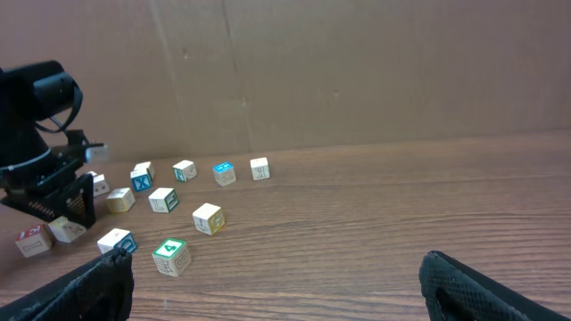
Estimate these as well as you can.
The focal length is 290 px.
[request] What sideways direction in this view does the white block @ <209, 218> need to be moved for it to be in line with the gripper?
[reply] right
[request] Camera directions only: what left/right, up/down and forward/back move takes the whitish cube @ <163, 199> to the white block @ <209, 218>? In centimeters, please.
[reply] 8.9 cm to the right, 1.7 cm down, 6.4 cm back
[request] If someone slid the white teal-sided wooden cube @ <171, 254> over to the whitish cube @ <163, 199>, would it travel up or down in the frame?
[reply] up
